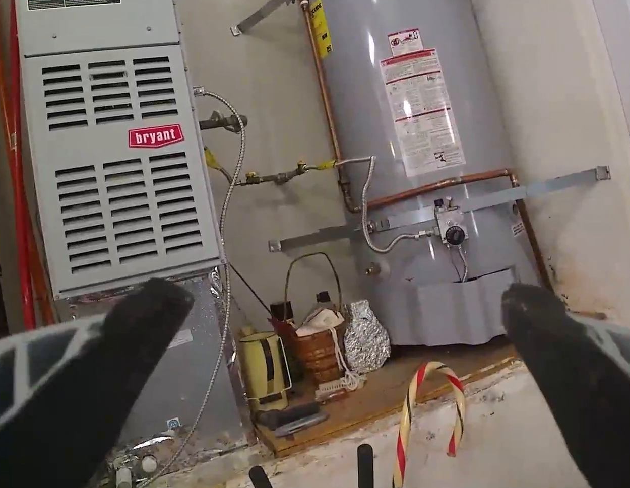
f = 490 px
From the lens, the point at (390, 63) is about 1.47 m away.
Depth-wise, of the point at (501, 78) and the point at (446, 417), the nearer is the point at (446, 417).
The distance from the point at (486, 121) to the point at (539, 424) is 0.94 m.
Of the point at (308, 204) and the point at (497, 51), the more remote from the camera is the point at (308, 204).
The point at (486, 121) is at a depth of 1.53 m.
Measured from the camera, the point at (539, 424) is 1.38 m away.
